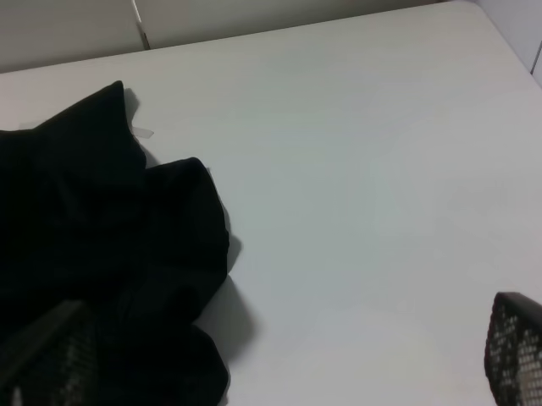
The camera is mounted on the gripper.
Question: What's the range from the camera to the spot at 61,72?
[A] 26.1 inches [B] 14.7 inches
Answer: [A]

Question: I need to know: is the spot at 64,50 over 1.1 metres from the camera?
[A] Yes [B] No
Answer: [B]

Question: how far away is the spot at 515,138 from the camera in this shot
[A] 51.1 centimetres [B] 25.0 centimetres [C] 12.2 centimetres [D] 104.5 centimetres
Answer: [A]

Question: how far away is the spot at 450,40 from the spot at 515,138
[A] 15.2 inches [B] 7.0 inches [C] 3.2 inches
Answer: [B]

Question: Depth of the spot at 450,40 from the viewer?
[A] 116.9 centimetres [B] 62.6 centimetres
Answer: [B]

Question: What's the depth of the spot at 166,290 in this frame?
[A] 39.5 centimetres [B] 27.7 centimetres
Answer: [A]

